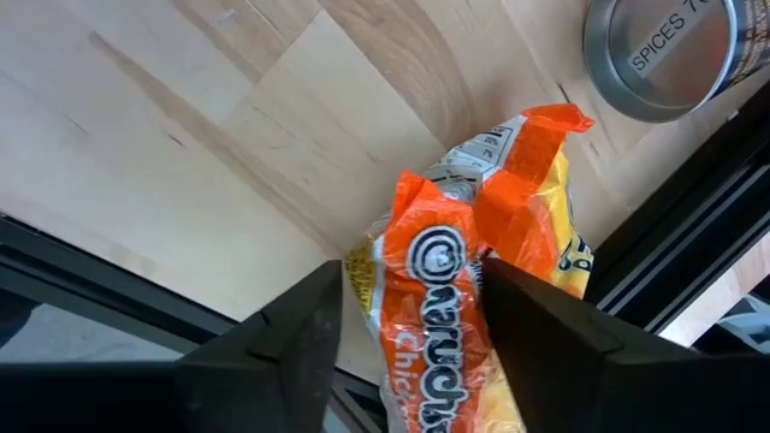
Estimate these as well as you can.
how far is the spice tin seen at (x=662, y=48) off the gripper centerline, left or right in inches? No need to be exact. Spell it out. Right: three inches.
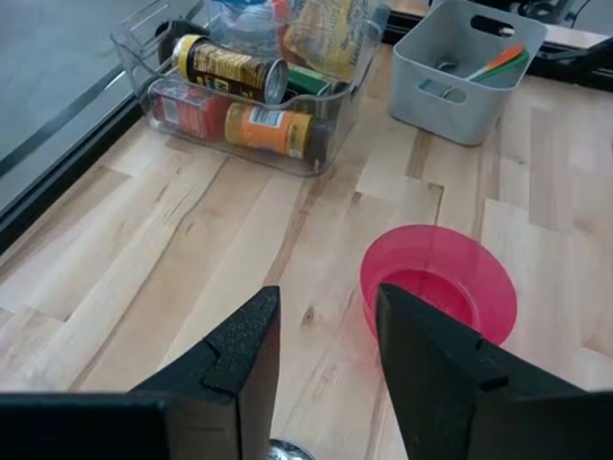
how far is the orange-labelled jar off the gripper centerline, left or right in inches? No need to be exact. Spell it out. Left: one inch.
